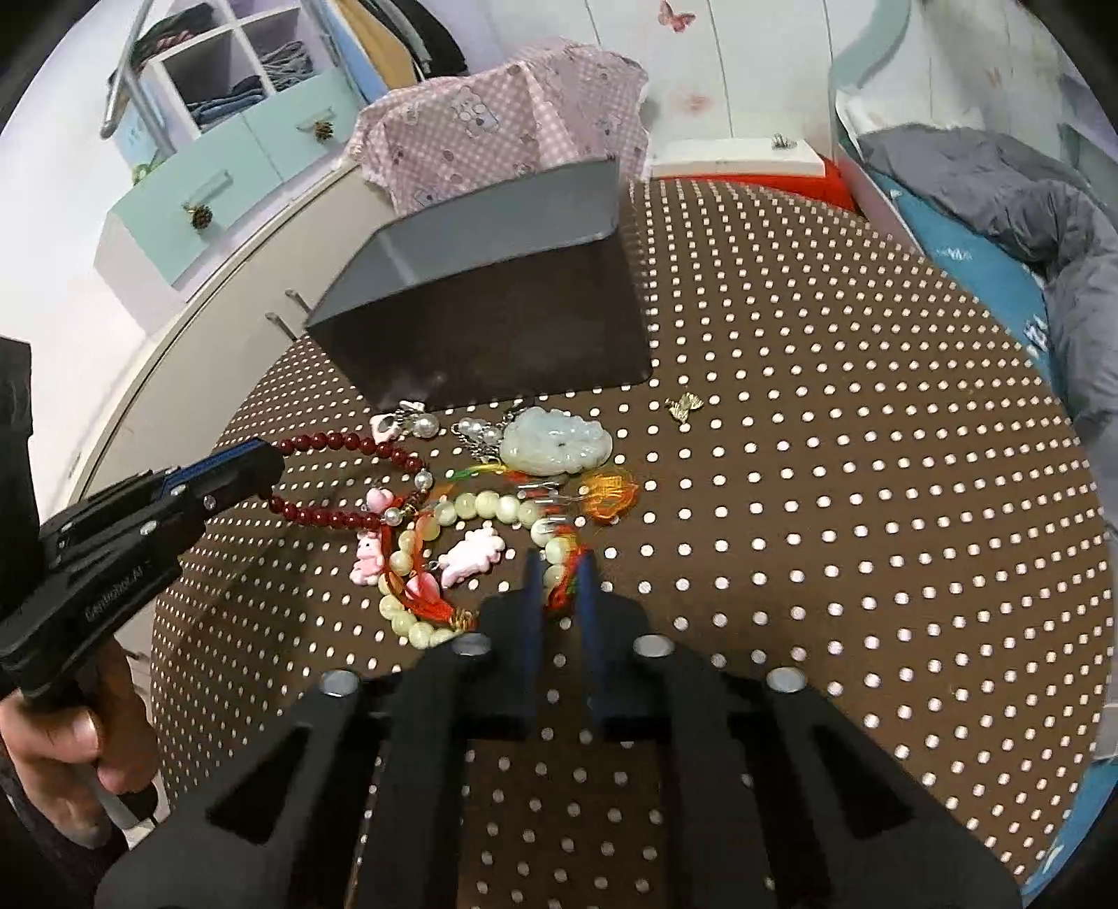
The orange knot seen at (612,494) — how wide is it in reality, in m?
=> That'd be about 0.019 m.
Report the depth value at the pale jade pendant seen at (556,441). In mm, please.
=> The pale jade pendant seen at (556,441) sits about 159 mm away.
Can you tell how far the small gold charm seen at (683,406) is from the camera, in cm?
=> Close to 15.5 cm.
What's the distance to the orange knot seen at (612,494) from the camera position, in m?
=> It's roughly 0.142 m from the lens.
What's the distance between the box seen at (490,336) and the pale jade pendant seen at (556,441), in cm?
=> It's about 4.8 cm.
